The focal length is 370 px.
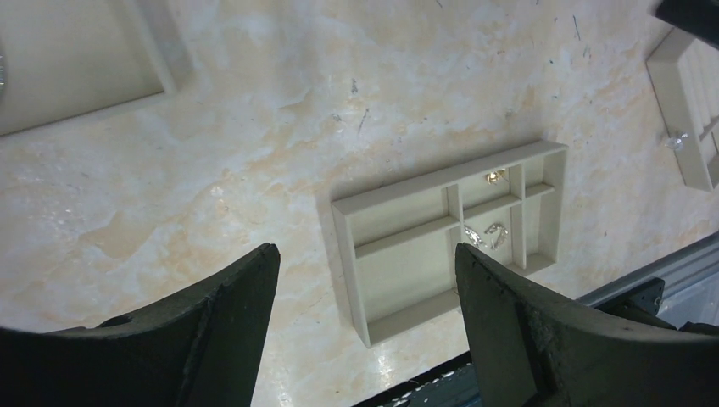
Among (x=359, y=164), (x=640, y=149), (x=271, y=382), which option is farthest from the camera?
(x=640, y=149)

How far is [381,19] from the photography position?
0.853 ft

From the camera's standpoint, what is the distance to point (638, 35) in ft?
1.214

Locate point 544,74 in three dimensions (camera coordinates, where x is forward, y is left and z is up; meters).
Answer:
(0.338, -0.166, 0.120)

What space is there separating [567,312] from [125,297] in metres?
0.275

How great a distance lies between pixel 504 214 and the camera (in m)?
0.376

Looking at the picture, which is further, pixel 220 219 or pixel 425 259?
pixel 425 259

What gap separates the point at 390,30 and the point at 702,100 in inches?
16.03

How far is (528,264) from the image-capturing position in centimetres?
39.8

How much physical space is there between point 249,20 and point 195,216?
134 millimetres

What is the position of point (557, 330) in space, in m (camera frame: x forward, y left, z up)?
(0.069, -0.036, -0.024)

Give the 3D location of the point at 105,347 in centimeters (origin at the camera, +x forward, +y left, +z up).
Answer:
(5.1, 3.7, -2.0)

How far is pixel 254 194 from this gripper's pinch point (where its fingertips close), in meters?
0.143

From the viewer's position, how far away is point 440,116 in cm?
30.5

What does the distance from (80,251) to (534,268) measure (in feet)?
1.310

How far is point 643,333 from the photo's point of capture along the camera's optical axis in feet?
0.198

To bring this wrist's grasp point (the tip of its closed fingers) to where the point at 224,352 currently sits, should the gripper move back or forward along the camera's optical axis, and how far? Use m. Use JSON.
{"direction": "back", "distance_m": 0.057}

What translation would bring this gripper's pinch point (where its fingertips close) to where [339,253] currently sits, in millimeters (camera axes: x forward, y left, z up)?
(164, 22, -23)

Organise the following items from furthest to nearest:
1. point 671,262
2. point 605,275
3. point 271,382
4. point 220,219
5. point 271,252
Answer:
1. point 671,262
2. point 605,275
3. point 271,382
4. point 220,219
5. point 271,252

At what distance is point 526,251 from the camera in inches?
16.09

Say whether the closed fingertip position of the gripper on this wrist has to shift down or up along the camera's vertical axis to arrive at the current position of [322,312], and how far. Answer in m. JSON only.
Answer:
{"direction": "down", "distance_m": 0.077}

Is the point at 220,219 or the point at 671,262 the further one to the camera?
the point at 671,262

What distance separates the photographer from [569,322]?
2.74 inches

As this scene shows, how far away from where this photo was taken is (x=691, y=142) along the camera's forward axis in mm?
431

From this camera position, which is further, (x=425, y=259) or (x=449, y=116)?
(x=425, y=259)

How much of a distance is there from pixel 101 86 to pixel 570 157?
41.4 cm

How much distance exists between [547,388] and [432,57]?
0.262 meters
